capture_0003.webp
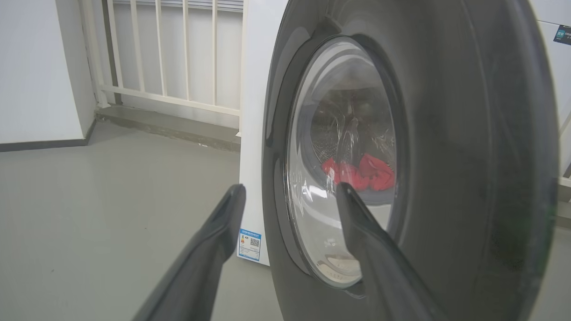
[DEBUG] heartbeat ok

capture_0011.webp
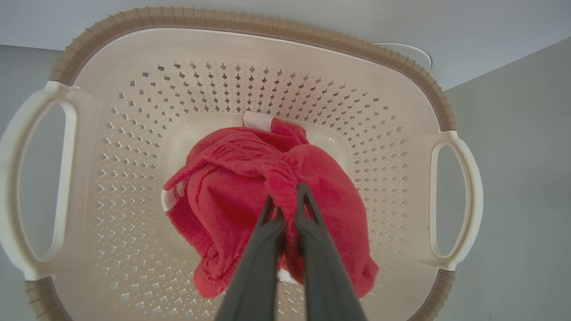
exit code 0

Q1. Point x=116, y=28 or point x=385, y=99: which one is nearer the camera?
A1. Point x=116, y=28.

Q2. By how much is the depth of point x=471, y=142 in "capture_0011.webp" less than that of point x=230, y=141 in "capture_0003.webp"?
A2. 81.3cm.

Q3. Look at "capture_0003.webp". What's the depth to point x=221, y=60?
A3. 103.2cm.

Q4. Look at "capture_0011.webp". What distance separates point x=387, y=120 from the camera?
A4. 19.5cm.

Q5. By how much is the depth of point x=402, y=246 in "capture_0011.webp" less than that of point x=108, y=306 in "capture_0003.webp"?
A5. 33.5cm.

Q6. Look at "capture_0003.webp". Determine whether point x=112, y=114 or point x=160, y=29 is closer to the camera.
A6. Point x=160, y=29.

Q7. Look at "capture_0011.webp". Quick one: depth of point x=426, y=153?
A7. 16.7cm.

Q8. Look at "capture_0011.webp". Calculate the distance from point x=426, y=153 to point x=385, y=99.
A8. 5.4cm.

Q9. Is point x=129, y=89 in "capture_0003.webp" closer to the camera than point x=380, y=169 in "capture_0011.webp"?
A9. No.

